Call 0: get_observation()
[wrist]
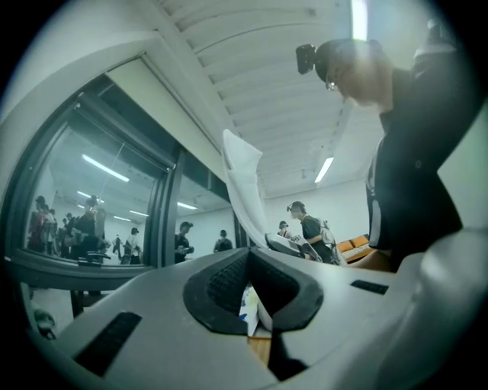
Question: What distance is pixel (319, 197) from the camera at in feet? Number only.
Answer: 13.0

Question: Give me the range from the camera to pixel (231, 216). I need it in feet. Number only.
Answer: 7.5

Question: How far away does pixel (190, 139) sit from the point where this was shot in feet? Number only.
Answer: 3.5

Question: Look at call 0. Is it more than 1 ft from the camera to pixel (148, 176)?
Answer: Yes

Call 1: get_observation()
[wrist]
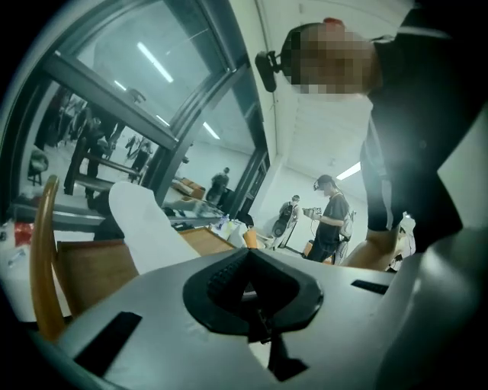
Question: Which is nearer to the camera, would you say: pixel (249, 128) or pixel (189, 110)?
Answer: pixel (189, 110)

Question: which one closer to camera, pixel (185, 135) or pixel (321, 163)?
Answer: pixel (185, 135)

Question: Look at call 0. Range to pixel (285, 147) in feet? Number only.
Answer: 7.6

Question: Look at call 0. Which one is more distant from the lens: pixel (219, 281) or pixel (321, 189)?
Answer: pixel (321, 189)

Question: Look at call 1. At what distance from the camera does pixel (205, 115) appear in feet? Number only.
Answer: 2.4

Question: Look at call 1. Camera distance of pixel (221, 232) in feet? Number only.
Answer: 5.1

